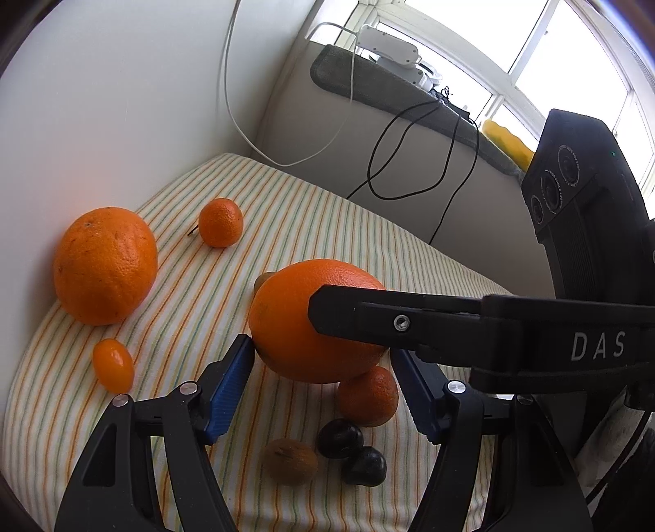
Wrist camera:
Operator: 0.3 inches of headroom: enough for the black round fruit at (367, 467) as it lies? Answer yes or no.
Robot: No
